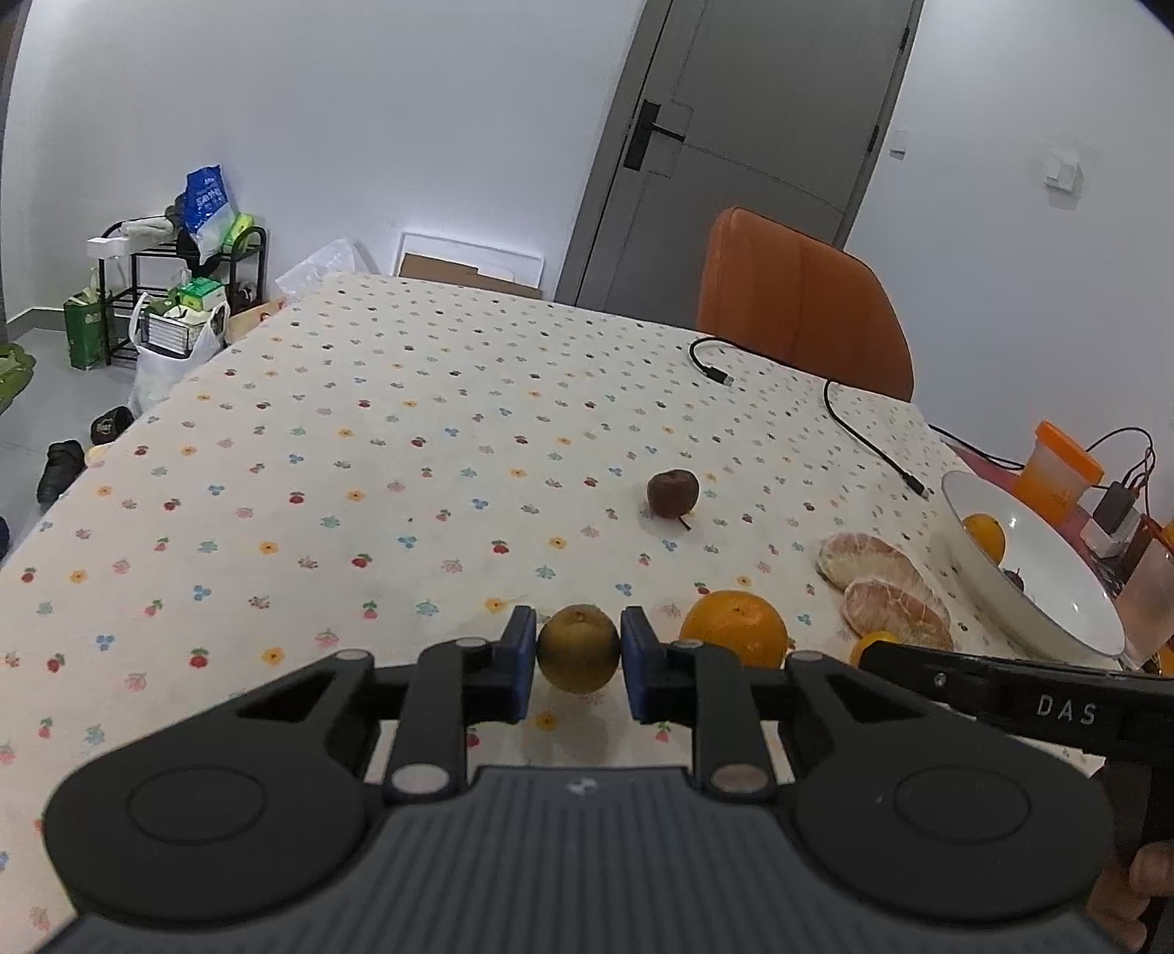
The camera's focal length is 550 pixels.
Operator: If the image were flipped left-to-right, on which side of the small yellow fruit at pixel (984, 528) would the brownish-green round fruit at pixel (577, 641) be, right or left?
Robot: right
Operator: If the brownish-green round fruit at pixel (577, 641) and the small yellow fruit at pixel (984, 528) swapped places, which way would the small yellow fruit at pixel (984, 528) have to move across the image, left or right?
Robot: left
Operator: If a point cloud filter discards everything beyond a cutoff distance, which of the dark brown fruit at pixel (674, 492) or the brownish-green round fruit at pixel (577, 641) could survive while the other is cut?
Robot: the brownish-green round fruit
